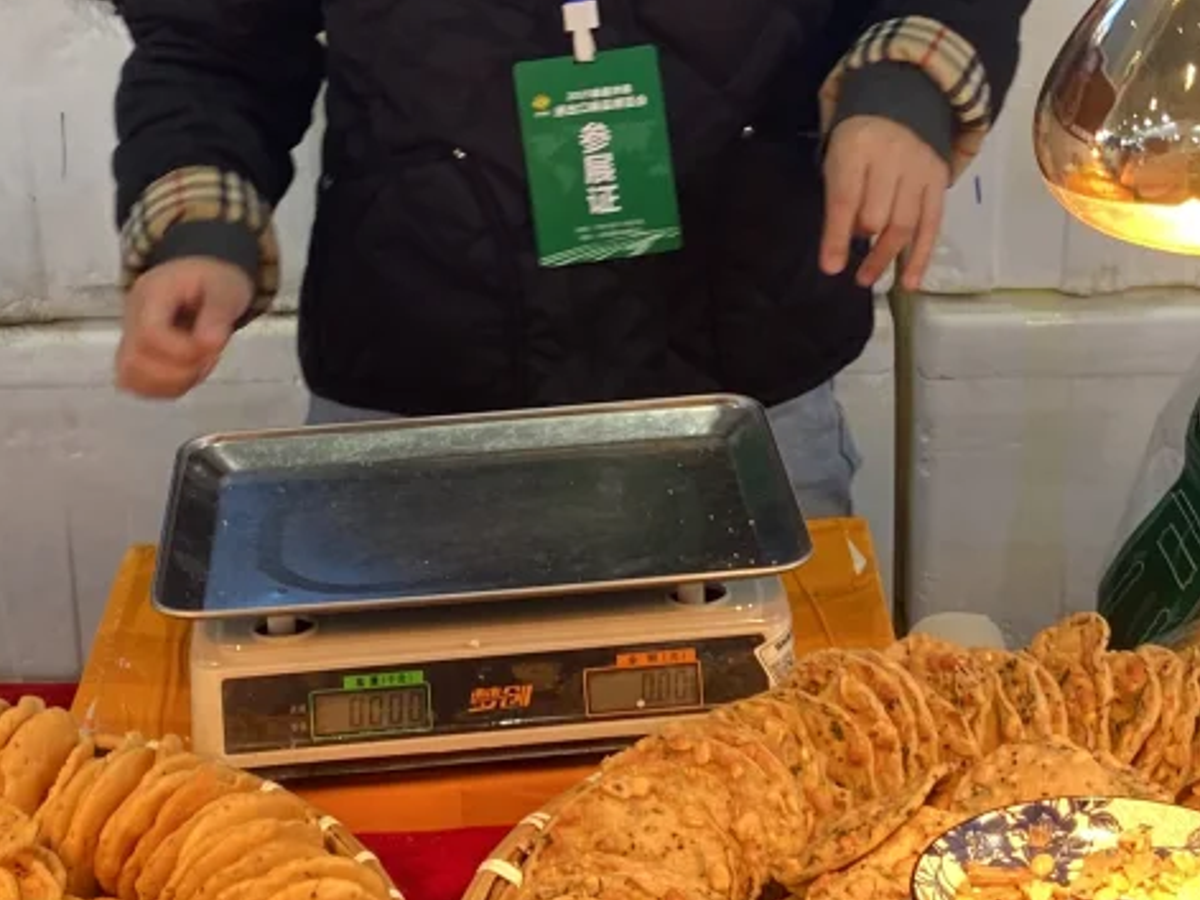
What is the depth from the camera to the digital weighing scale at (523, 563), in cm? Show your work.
Opposite edges: (154, 594), (810, 546)
Actual size parallel to the image plane ≈ 36.3 cm
Apparent size = √((810 − 154)² + (594 − 546)²) = 658 px
Focal length ≈ 2750 px
Depth = focal length × actual size / apparent size = 2750 × 36.3 / 658 = 151.7 cm
